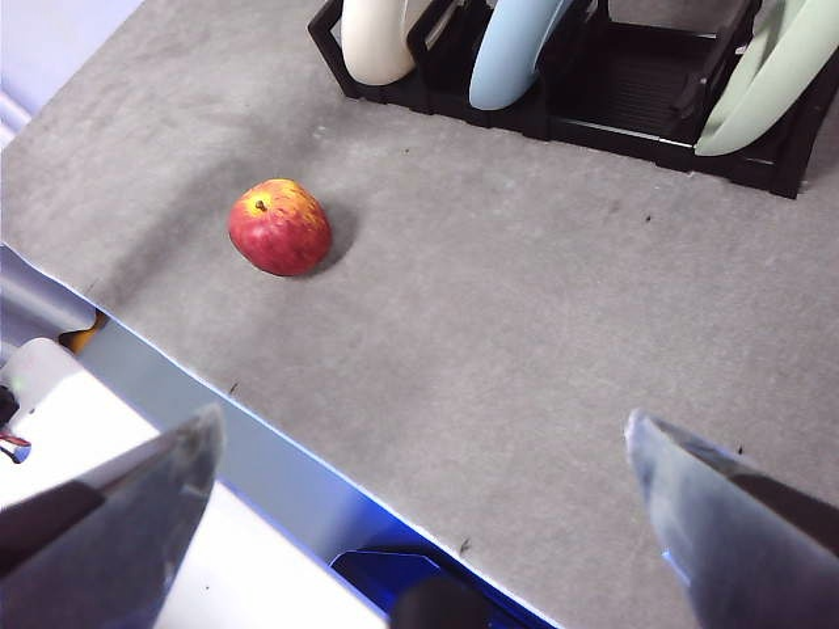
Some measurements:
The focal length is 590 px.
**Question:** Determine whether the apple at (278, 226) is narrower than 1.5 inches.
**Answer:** no

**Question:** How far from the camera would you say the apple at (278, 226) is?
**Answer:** The depth is 17.3 inches.

